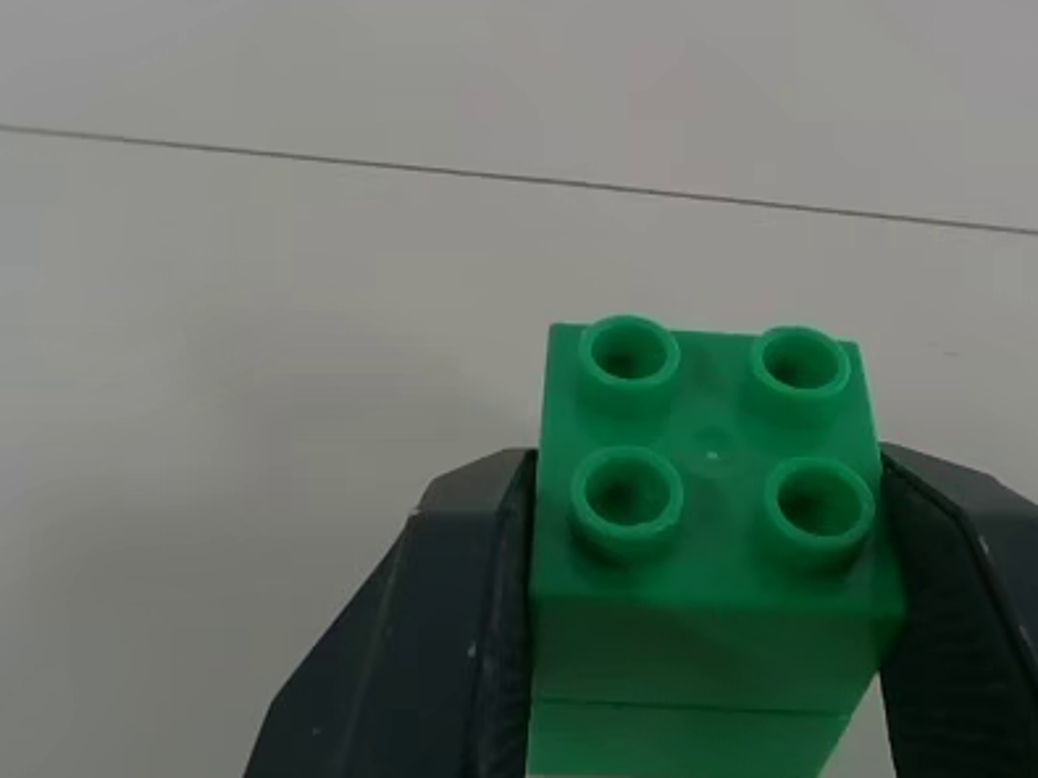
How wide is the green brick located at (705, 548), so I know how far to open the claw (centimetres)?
2.8cm
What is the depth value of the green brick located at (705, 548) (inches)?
3.4in
